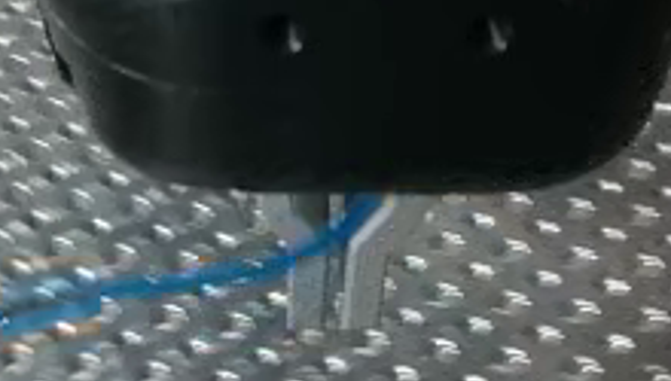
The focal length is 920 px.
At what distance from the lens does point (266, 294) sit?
0.285 meters

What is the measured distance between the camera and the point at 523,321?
28.3cm

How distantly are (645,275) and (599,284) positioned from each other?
15mm

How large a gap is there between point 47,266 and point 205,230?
0.052 metres

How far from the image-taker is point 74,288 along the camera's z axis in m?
0.283

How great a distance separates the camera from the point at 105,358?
26.8cm

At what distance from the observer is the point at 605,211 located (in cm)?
31.2

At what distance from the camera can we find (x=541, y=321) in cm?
28.3

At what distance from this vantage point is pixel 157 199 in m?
0.306

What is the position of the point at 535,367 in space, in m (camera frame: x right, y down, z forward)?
(0.058, 0.052, 0.273)

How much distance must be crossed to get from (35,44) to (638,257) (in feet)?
0.742

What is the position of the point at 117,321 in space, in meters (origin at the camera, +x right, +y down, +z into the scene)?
(-0.066, 0.040, 0.276)

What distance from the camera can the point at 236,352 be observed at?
271 mm

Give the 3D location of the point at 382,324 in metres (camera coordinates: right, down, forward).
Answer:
(0.014, 0.041, 0.280)

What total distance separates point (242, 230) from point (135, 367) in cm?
5.9

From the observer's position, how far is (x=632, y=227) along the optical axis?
0.308 metres
